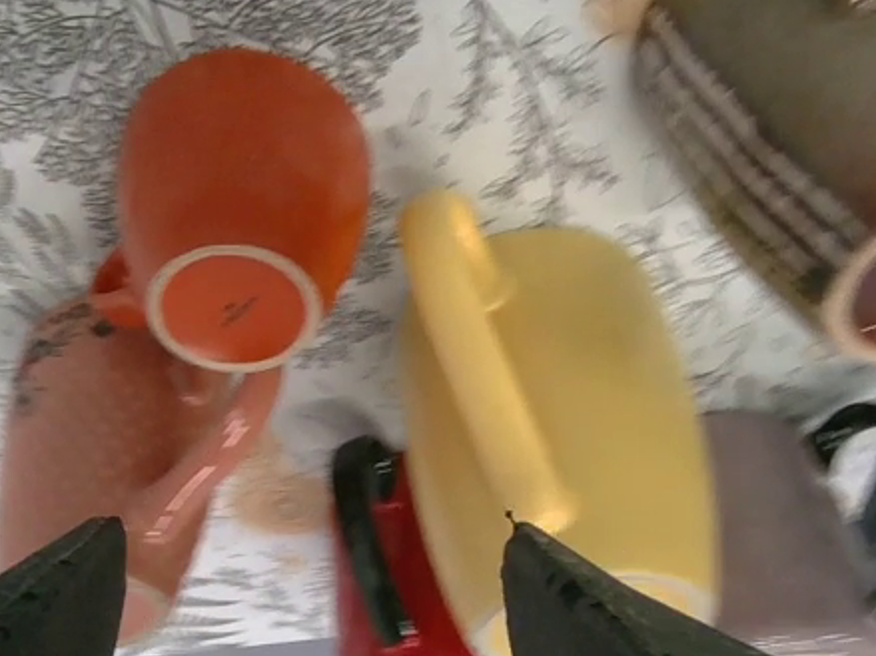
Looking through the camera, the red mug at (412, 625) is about 27.0 cm away.
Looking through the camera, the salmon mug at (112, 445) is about 22.1 cm away.
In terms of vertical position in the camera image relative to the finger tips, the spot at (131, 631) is further down.
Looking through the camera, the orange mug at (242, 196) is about 17.7 cm away.
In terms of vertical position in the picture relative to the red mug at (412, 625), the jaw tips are further up.
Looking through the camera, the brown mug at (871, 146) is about 13.7 cm away.
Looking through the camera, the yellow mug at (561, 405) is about 19.7 cm away.
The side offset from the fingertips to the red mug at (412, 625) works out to 3.0 cm to the right.
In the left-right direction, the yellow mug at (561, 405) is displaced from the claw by 5.7 cm to the right.
